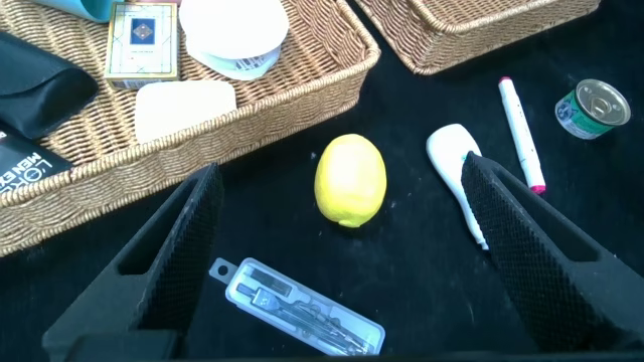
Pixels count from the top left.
Looking at the case at column 297, row 308 and point column 91, row 163, the camera sits closer to point column 91, row 163.
The depth of point column 314, row 195 is 30.5 cm.
Between point column 320, row 275 and the case at column 297, row 308, the distance is 3.6 cm.
